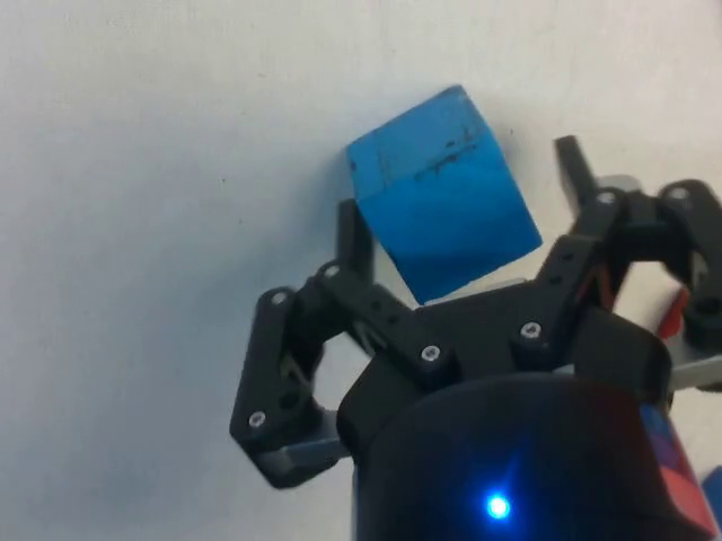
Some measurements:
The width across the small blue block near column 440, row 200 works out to 45 millimetres.
